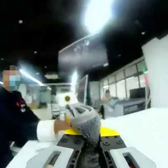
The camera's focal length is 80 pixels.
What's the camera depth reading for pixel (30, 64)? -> 3.22 meters
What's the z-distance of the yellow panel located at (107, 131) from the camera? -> 0.08 meters
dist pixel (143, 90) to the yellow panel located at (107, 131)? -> 3.51 meters
